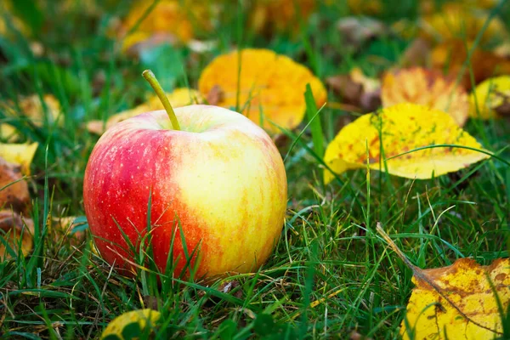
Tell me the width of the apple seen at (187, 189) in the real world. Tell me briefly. Best guess: 7.1 centimetres.
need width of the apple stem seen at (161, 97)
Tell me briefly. Something like 0.3 centimetres.
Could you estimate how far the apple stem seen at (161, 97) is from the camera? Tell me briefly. That's 30.9 centimetres.
